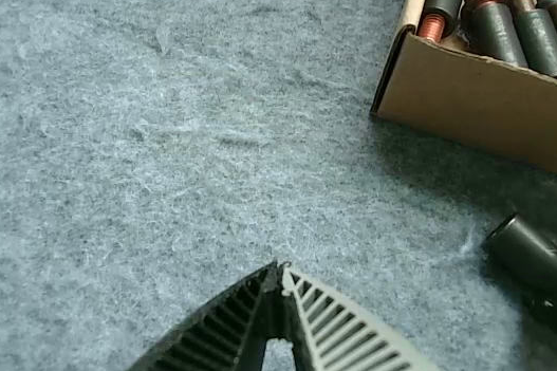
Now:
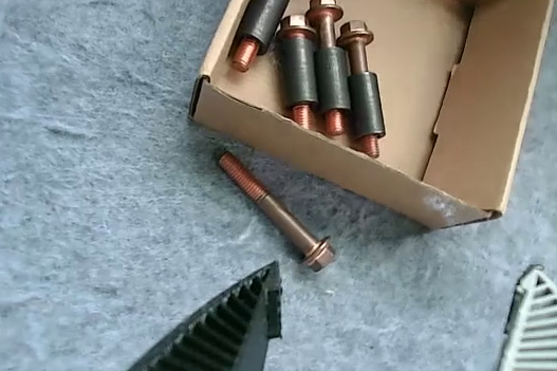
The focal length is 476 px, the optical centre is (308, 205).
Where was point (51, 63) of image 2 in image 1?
[218, 74]
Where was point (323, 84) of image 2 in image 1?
[532, 53]
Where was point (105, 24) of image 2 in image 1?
[269, 30]
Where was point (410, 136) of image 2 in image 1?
out of view
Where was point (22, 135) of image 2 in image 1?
[192, 149]
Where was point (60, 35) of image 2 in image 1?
[226, 45]
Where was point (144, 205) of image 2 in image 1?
[332, 217]
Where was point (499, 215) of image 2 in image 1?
out of view
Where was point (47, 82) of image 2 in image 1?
[215, 93]
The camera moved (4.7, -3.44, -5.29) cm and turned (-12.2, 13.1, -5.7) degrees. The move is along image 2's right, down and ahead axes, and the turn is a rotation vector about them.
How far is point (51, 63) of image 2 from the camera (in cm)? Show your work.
Same point in image 1: (218, 74)
Lens distortion: small
Without the rotation = (218, 74) rotated by (12.2, -13.1, 5.7) degrees = (105, -75)
Shift in y = -75 - 63 = -138 px
Pixels from centre = -75 - 205 = -280 px
Depth = (focal length * move down - pixels from centre * move ahead) / shift = (476 * (-3.44) - (-280) * (-5.29)) / (-138) = (-1637.44 - 1481.2) / (-138) = -3118.64 / (-138) = 22.6 cm
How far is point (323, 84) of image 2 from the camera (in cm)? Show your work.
Same point in image 1: (532, 53)
Lens distortion: small
Without the rotation = (532, 53) rotated by (12.2, -13.1, 5.7) degrees = (442, -31)
Shift in x = 442 - 323 = 119 px
Pixels from centre = 442 - 308 = 134 px
Depth = (focal length * move right - pixels from centre * move ahead) / shift = (476 * 4.7 - 134 * (-5.29)) / 119 = (2237.2 - (-708.86)) / 119 = 2946.06 / 119 = 24.8 cm
